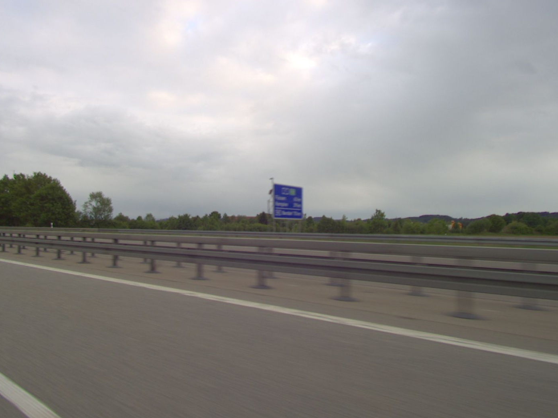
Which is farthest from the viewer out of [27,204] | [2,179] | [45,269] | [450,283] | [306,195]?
[2,179]

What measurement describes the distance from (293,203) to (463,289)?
25020 millimetres

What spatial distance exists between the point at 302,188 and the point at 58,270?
2242 cm

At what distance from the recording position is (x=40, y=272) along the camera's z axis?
11120 mm

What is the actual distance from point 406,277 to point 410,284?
0.15m

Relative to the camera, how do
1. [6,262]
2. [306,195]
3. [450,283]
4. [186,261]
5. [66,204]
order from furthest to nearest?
[66,204] > [306,195] > [6,262] > [186,261] > [450,283]

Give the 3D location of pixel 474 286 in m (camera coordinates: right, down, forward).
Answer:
(2.79, 1.08, 6.01)

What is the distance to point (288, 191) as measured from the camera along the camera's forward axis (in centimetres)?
3041

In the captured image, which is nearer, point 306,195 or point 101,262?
point 101,262

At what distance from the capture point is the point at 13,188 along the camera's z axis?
2783 inches

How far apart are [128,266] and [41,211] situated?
190 feet

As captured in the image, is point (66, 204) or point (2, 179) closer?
point (66, 204)

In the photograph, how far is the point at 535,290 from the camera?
5.61 m

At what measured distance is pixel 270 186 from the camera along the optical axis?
29570mm

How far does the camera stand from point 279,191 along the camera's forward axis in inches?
1165

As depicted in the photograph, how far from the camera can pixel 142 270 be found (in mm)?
12349

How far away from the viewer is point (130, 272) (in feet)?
38.0

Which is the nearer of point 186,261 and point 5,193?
point 186,261

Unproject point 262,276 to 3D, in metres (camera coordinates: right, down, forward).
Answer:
(-0.52, 2.01, 12.17)

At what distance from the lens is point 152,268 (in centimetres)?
1321

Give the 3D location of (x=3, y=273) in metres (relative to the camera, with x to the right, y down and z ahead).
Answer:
(-7.98, 1.81, 10.90)

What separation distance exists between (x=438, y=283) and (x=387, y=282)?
2.54 feet

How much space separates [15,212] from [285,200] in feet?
195
